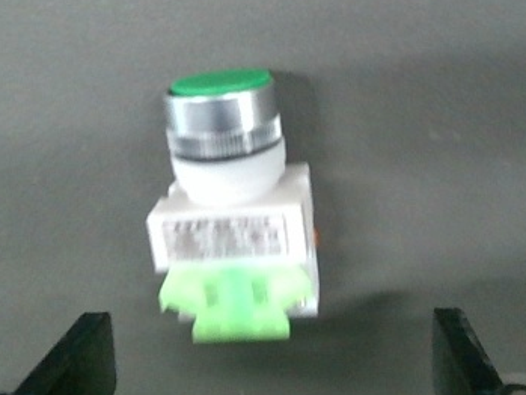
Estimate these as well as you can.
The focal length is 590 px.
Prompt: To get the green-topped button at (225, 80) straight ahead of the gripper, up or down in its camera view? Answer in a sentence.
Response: To be aimed dead at the green-topped button at (225, 80), I should move in my camera view up.

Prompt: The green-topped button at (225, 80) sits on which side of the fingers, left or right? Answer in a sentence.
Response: For alignment with the green-topped button at (225, 80), the direction of travel is left.

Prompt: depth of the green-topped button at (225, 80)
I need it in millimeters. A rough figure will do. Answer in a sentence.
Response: The green-topped button at (225, 80) appears at a camera distance of 141 mm.

